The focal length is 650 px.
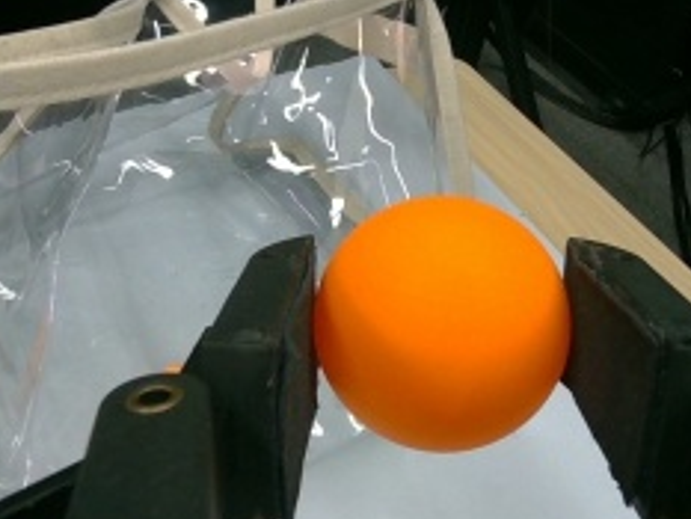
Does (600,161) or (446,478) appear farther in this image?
(600,161)

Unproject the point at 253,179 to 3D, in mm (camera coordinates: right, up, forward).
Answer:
(-60, 53, 430)

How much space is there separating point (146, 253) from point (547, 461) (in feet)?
0.818

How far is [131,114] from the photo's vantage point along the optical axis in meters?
0.433

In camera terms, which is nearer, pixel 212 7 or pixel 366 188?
pixel 212 7

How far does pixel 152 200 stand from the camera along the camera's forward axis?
1.345 feet

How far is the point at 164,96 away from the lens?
0.434 metres

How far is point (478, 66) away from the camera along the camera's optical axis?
1.690 m

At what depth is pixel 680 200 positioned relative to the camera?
1432 millimetres

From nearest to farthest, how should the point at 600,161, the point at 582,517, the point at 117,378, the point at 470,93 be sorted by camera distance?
the point at 582,517 < the point at 117,378 < the point at 470,93 < the point at 600,161

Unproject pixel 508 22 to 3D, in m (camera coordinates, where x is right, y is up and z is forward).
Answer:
(0.371, 0.538, 1.431)

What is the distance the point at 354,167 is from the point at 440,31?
0.582ft

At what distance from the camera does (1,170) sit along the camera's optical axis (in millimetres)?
360

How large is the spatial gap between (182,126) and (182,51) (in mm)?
273

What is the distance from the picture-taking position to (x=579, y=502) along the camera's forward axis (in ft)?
1.013

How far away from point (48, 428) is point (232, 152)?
0.660 feet

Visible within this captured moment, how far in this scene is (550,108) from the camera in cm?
161.7

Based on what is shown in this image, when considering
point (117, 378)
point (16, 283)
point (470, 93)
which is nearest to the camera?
point (117, 378)

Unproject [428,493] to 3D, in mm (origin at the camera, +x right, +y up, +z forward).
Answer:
(40, -112, 307)

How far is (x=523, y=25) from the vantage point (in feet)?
5.049

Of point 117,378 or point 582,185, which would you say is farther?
point 582,185

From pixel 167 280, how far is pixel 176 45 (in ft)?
0.734

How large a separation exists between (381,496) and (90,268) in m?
0.205
